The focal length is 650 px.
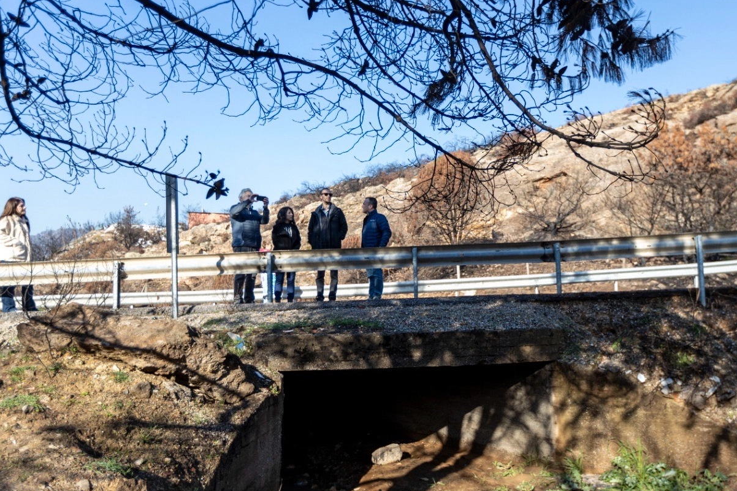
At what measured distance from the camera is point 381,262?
943 cm

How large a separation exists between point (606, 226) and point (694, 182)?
5403mm

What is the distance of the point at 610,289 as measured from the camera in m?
18.0

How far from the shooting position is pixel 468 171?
533 centimetres

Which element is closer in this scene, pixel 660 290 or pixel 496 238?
pixel 660 290

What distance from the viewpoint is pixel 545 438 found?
7633mm

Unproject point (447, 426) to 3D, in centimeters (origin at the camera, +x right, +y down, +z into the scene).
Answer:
(107, 245, 886)

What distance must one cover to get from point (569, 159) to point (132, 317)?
25.6m

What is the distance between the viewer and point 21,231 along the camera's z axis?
9287mm

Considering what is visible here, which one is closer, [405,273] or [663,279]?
[663,279]

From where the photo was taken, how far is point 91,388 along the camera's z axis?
539cm

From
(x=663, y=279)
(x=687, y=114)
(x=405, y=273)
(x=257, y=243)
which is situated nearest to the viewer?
(x=257, y=243)

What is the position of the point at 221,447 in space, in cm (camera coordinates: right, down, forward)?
(-118, 161, 521)

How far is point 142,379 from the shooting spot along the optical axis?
5592 millimetres

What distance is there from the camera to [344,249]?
9.26m

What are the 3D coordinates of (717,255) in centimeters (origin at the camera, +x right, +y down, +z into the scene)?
(905, 25, 1708)

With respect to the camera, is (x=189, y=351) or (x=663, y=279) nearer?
(x=189, y=351)

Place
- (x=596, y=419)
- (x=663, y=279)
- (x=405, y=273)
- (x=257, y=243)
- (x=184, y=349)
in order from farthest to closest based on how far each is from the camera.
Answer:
(x=405, y=273) → (x=663, y=279) → (x=257, y=243) → (x=596, y=419) → (x=184, y=349)

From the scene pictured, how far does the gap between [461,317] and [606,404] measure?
1.86 meters

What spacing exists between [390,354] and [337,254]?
109 inches

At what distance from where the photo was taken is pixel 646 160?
20.4 m

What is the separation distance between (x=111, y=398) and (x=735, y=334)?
277 inches

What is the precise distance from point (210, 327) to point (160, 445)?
96.7 inches
